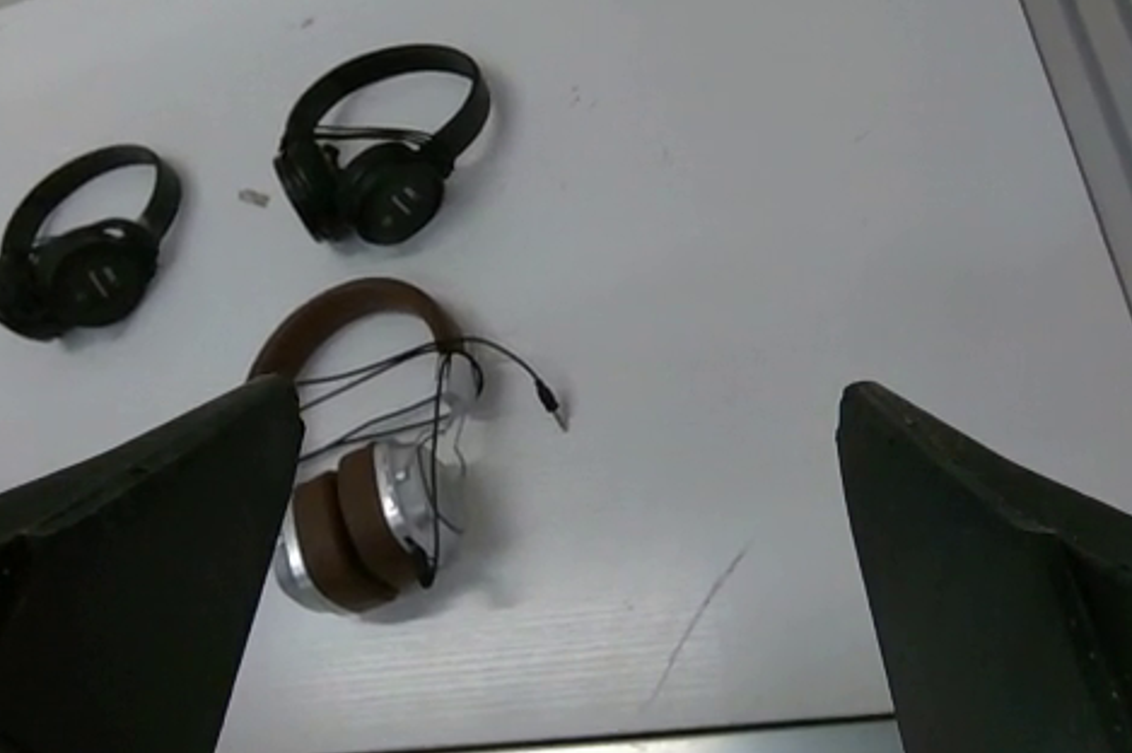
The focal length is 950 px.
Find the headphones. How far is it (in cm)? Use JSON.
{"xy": [83, 278], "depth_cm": 66.6}
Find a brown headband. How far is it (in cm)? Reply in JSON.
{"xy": [363, 298], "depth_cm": 62.1}
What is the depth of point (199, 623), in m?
0.112
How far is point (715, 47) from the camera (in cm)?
64.5
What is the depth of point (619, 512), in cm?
52.7
